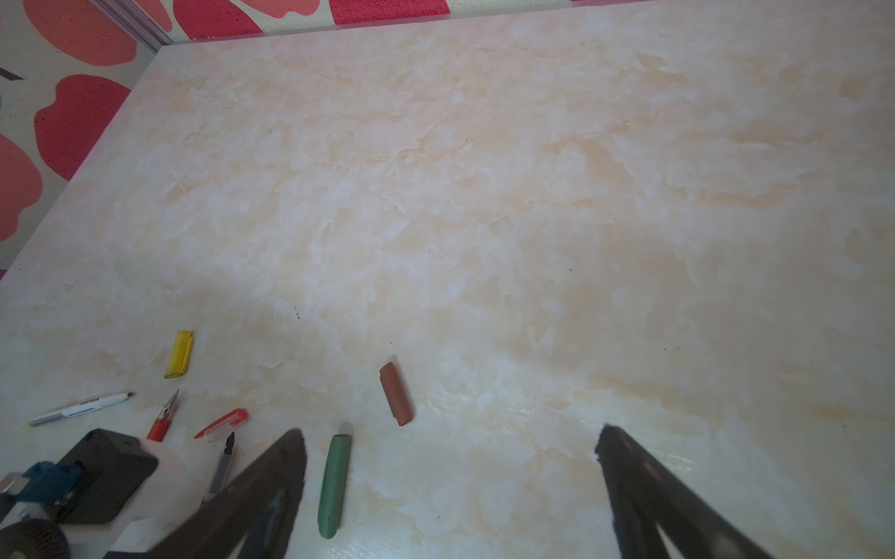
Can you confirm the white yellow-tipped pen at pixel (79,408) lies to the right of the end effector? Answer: No
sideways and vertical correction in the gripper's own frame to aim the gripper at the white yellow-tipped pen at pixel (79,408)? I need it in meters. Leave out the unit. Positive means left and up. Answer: [0.375, -0.170]
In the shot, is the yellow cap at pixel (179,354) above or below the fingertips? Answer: Above
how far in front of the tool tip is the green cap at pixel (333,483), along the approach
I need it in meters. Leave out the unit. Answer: 0.072
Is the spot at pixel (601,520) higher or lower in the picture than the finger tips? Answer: Lower
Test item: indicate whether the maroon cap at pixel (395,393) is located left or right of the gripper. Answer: left
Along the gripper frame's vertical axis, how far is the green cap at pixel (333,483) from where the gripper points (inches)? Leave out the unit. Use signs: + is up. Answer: -5.4
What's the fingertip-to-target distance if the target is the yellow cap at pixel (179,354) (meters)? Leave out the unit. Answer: 0.336
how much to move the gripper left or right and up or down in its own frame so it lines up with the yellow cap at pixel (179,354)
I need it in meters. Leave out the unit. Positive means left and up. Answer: [0.264, -0.116]
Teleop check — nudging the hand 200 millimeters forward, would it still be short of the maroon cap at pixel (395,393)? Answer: No
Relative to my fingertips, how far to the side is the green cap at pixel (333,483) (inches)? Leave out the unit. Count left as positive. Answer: 3.3
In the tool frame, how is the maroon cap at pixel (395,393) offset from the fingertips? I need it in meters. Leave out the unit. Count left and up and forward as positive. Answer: [0.042, -0.096, 0.110]
